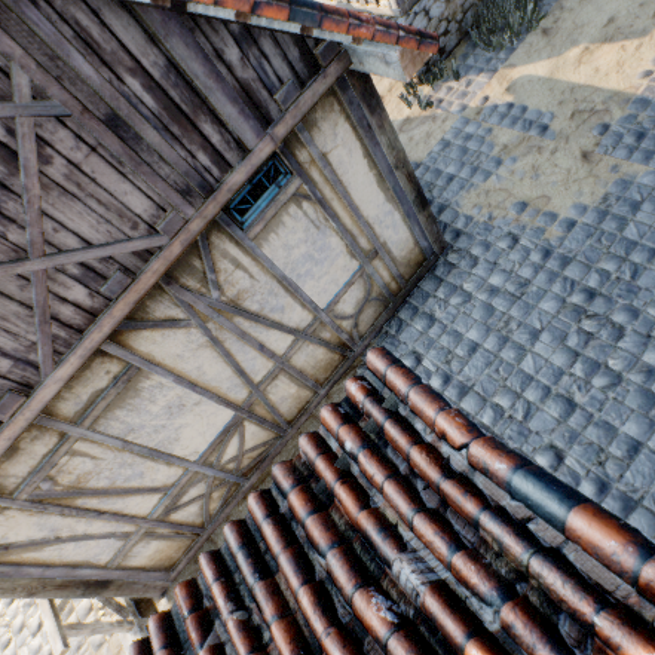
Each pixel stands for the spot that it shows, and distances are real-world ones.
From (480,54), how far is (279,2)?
6453mm

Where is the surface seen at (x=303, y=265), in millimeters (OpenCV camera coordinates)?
(-217, -638, 5054)

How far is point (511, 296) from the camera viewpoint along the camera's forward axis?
5600 millimetres

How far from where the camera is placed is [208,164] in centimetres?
372

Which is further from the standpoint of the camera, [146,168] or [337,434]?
[146,168]

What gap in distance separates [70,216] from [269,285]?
1.93 meters

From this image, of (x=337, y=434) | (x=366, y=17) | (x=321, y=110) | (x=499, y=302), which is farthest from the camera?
(x=499, y=302)

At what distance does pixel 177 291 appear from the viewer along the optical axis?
430 cm

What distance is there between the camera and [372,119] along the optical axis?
469 centimetres

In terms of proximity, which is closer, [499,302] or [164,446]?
[164,446]

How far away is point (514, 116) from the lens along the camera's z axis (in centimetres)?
692

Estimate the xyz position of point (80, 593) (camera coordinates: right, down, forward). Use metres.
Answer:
(-2.57, 2.83, 5.26)

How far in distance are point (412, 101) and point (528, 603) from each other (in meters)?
8.39

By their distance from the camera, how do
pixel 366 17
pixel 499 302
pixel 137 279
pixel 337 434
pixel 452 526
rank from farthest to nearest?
pixel 499 302, pixel 137 279, pixel 366 17, pixel 337 434, pixel 452 526

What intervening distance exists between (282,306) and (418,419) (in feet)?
10.8

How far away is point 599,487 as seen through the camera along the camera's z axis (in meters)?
4.21

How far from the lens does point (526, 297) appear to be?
5494 millimetres

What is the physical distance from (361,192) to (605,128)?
367 cm

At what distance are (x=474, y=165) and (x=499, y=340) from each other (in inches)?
115

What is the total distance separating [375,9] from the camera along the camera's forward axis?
7.98m

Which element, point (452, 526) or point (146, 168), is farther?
point (146, 168)

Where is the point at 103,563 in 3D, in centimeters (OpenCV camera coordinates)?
(-236, 254, 529)

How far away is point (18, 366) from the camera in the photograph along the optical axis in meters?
3.59
